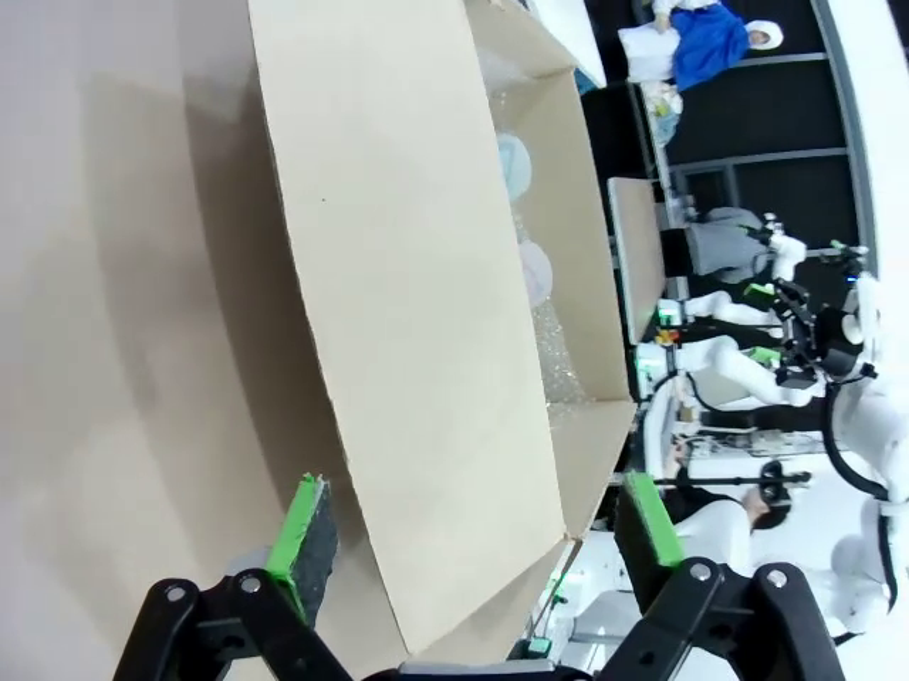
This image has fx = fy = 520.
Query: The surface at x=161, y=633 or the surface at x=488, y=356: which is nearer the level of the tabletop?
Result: Of the surface at x=161, y=633 and the surface at x=488, y=356, the surface at x=488, y=356 is lower.
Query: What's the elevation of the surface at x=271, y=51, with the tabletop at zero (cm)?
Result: The surface at x=271, y=51 is 6.1 centimetres above the tabletop.
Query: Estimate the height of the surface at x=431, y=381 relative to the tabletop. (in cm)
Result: The surface at x=431, y=381 is 7.5 centimetres above the tabletop.
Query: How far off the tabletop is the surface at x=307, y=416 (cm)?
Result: Relative to the tabletop, the height of the surface at x=307, y=416 is 0.0 centimetres.
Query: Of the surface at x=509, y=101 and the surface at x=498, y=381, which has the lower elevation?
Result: Of the surface at x=509, y=101 and the surface at x=498, y=381, the surface at x=509, y=101 is lower.
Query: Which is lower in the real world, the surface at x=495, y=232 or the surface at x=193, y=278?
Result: Of the surface at x=495, y=232 and the surface at x=193, y=278, the surface at x=193, y=278 is lower.
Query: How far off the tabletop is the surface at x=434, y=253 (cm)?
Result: The surface at x=434, y=253 is 8.0 centimetres above the tabletop.
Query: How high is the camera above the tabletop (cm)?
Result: The camera is 20.1 centimetres above the tabletop.
